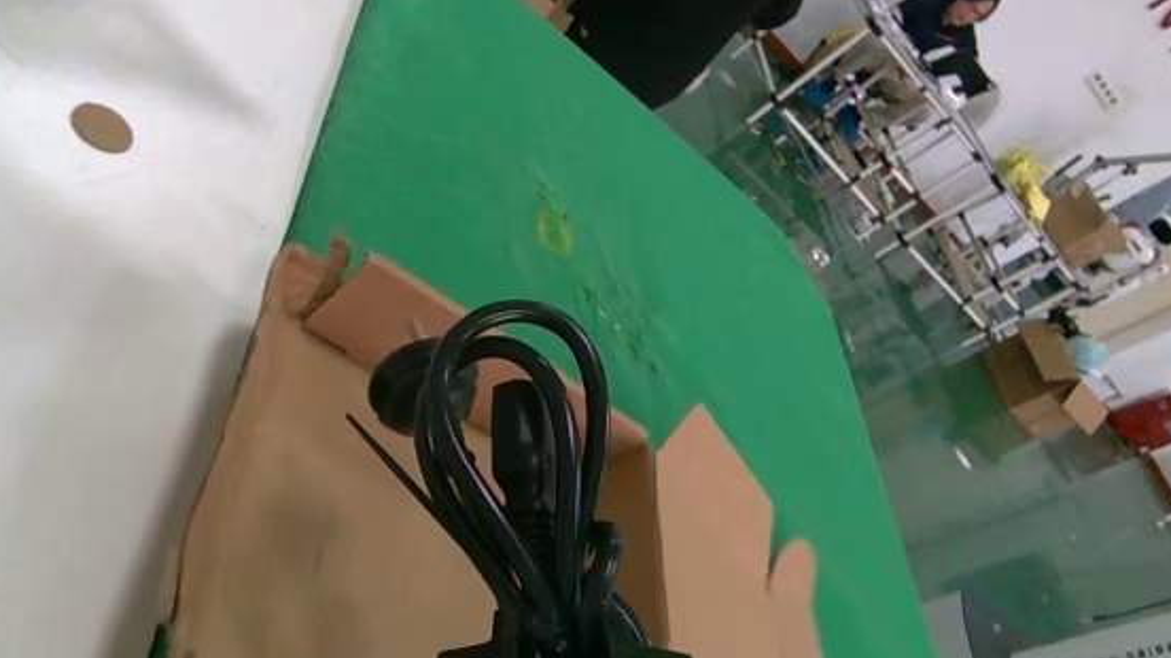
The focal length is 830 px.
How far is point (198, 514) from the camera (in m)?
0.244
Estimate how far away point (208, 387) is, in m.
0.326
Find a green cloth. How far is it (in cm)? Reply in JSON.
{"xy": [482, 160], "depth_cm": 55.4}
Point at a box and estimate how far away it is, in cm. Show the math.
Pixel: (1034, 372)
Edges: (1013, 337), (1068, 428)
Size in the image = √((1068 - 1013)² + (428 - 337)²) = 106 px
Real size ≈ 58.5 cm
Depth = focal length × real size / size in the image = 830 × 58.5 / 106 = 458.1 cm
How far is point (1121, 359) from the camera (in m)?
5.223
